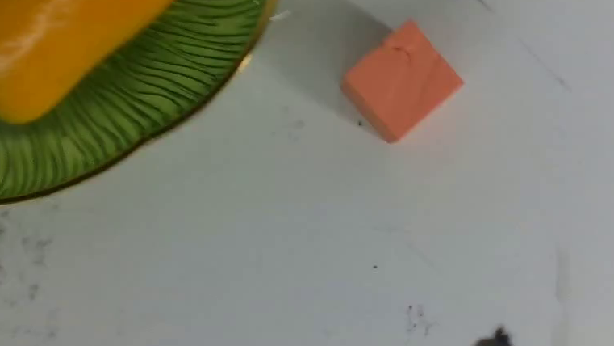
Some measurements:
orange cube (x, y):
(401, 81)
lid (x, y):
lid not found
